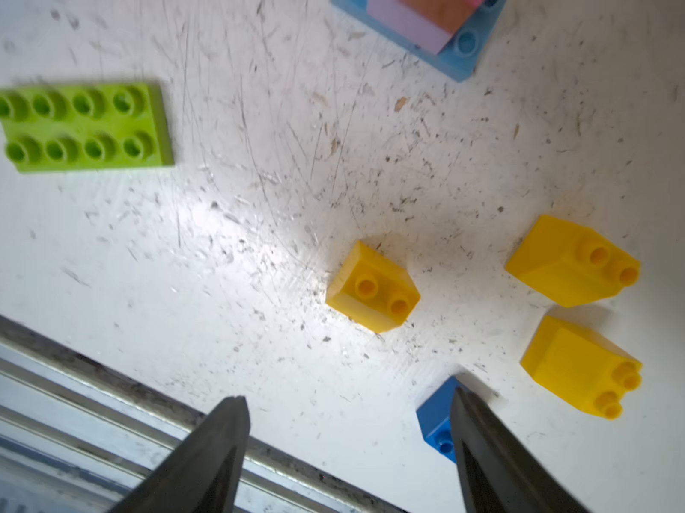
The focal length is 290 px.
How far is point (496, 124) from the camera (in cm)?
13.6
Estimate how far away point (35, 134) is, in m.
0.123
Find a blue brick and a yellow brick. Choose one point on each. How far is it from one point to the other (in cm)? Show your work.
Blue brick: pixel (454, 61), depth ≈ 11.6 cm
Yellow brick: pixel (565, 260), depth ≈ 12.0 cm
Gap across the image ≈ 8.9 cm
Depth gap = 12.0 - 11.6 = 0.4 cm
Distance = sqrt(gap across the image^2 + depth gap^2) = sqrt(8.9^2 + 0.4^2) = 8.9 cm
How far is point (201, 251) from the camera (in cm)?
14.6
